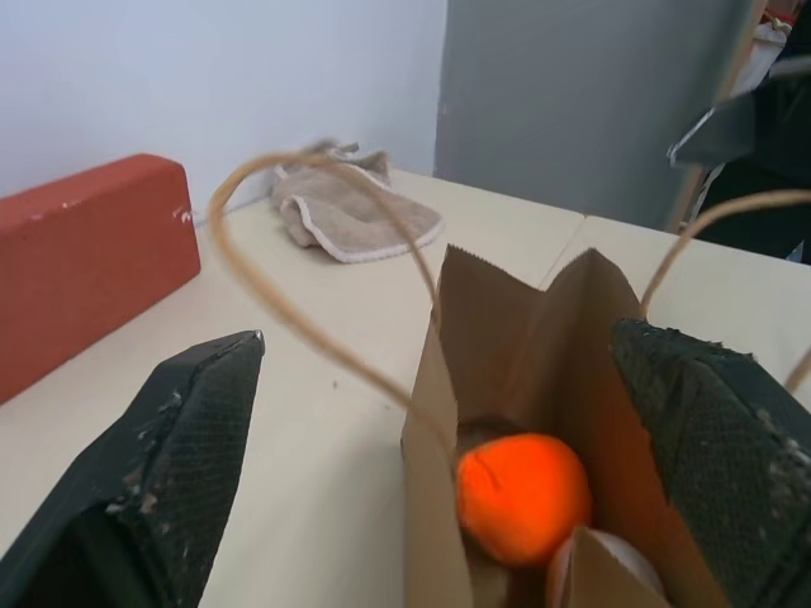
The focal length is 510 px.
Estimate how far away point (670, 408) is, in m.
0.081
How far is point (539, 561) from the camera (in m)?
0.243
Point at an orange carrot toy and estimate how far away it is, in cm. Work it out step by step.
Pixel: (522, 484)
Edge pixels: (476, 538), (568, 448)
Span in pixels = sqrt((568 - 476)^2 + (538 - 448)^2) = 129 px
Physical span: about 6.7 cm
Depth = focal length * physical span / span in pixels = 510 * 6.7 / 129 = 26.5 cm
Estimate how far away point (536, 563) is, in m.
0.243
